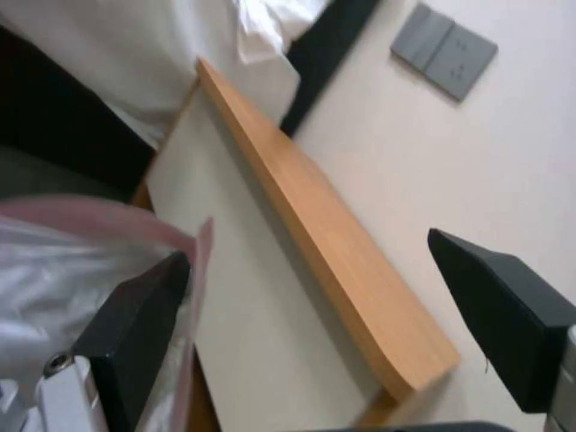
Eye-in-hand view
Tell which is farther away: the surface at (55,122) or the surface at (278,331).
the surface at (55,122)
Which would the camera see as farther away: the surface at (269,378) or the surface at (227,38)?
the surface at (227,38)
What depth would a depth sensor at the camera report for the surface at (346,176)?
61.5cm
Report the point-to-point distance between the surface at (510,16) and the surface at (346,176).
33.7cm
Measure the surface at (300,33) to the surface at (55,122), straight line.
42.6cm
